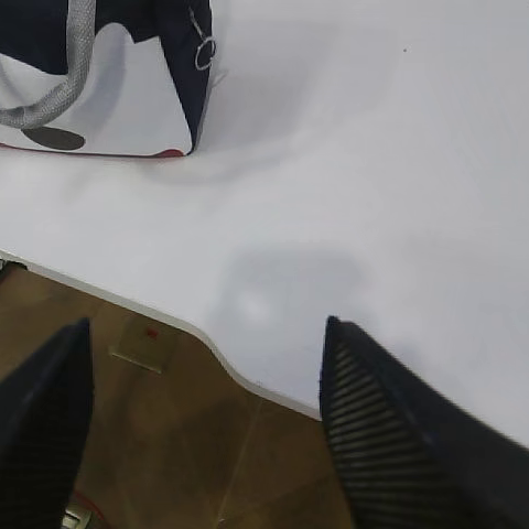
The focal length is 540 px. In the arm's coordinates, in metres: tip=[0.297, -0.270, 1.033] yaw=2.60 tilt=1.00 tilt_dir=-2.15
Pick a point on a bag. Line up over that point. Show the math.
Bag: pixel (77, 83)
Spot straight below the gripper: (180, 505)
Offset right in the image ≈ -0.071 m
Offset up in the image ≈ 0.237 m
Image right, in the arm's axes = (cos(yaw), sin(yaw)) = (cos(2.60), sin(2.60)) = (-0.857, 0.516)
Image up, in the arm's axes = (-sin(yaw), cos(yaw)) = (-0.516, -0.857)
Move = offset right × image right + offset up × image up = -0.071 × (-0.857, 0.516) + 0.237 × (-0.516, -0.857) = (-0.061, -0.240) m
Target = tip + move = (0.297, -0.270) + (-0.061, -0.240) = (0.236, -0.510) m
Length of the move = √((-0.061)² + (-0.240)²) = 0.248 m
Lined up to begin with (within 0.02 m)? 0.248 ≥ 0.02, so no
